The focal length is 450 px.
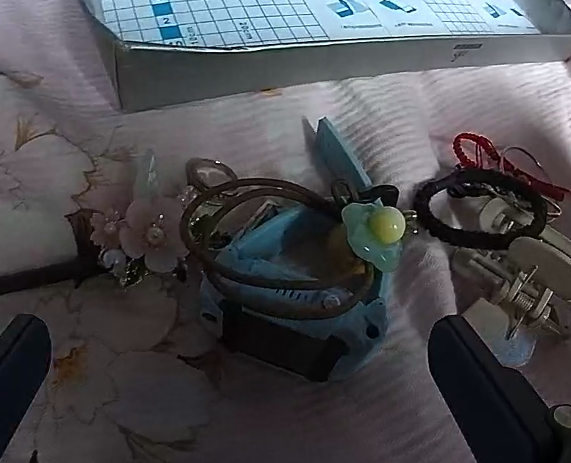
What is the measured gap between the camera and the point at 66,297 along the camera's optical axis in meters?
0.130

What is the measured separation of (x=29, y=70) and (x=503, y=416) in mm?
213

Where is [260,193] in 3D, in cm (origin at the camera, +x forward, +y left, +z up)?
(14.8, 0.8, 1.2)

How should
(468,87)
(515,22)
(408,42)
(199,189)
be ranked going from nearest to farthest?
1. (199,189)
2. (408,42)
3. (468,87)
4. (515,22)

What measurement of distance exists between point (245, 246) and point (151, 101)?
0.081 m

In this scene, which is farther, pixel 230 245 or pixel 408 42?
pixel 408 42

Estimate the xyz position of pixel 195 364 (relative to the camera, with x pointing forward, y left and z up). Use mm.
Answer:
(136, 27, -42)

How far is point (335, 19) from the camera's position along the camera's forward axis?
0.789 feet

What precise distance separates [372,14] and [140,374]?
0.238 meters

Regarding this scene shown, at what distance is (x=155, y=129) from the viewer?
0.178 meters

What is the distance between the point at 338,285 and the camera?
0.127 meters

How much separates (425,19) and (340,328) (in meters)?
0.234

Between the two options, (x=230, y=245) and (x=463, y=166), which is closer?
(x=230, y=245)

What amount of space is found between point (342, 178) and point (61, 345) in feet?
0.402

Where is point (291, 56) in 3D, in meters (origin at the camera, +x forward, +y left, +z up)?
(0.180, -0.003, 0.073)

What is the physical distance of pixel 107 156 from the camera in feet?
0.522

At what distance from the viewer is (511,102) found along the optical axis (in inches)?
9.74

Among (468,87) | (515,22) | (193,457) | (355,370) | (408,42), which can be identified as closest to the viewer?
(193,457)

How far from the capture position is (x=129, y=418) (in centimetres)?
11.8

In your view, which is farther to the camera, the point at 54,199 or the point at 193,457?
the point at 54,199

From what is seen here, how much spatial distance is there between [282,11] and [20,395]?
0.227 m

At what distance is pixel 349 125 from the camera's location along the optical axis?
0.205 meters

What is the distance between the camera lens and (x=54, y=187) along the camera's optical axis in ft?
0.475
